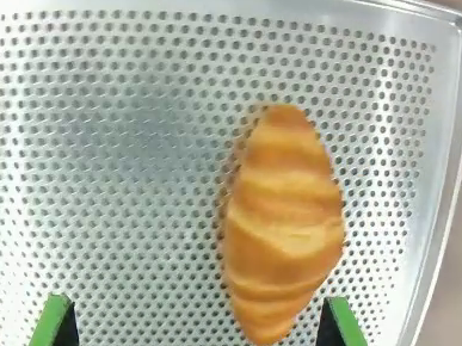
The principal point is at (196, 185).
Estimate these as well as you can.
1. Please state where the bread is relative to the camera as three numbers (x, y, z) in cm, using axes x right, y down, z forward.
[4.4, 2.0, 21.4]
